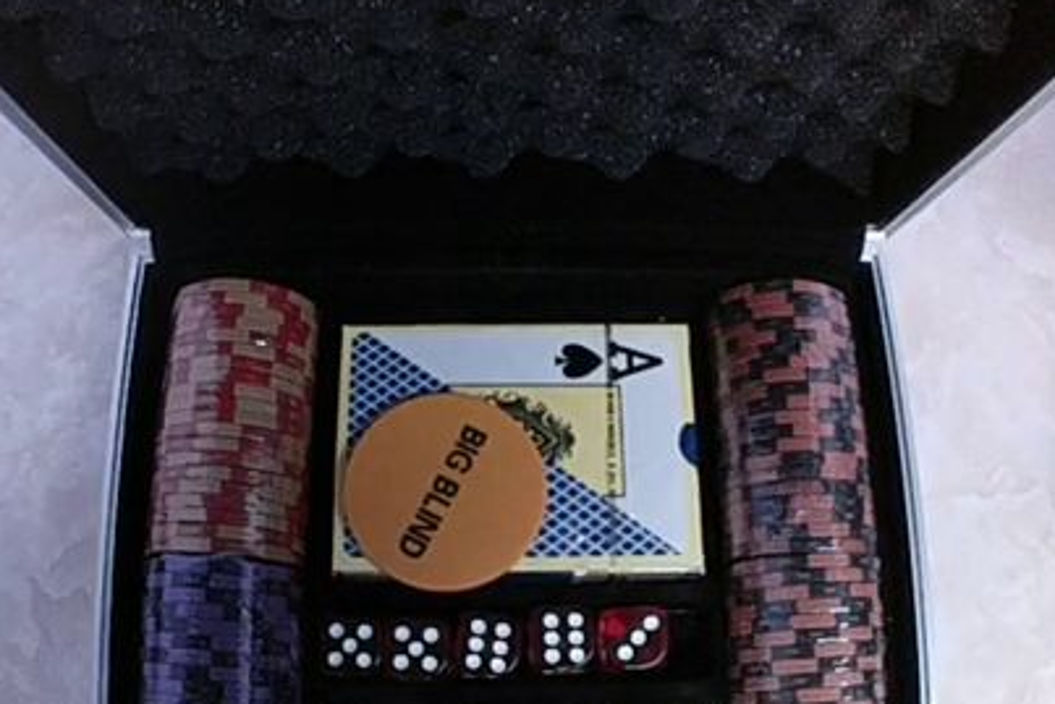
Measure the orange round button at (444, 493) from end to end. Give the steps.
Actual span: about 4.8 cm
Opposite edges: (344, 493), (545, 493)
Span in the image = 545 - 344 = 201 px
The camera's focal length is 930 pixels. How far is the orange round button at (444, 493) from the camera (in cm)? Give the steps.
Distance from the camera = focal length * actual span / span in the image = 930 * 4.8 / 201 = 22.2 cm
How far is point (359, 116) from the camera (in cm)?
20.3
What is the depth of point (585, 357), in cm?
23.4
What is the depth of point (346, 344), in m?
0.235
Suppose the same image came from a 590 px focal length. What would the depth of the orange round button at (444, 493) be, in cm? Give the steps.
Distance from the camera = focal length * actual span / span in the image = 590 * 4.8 / 201 = 14.1 cm
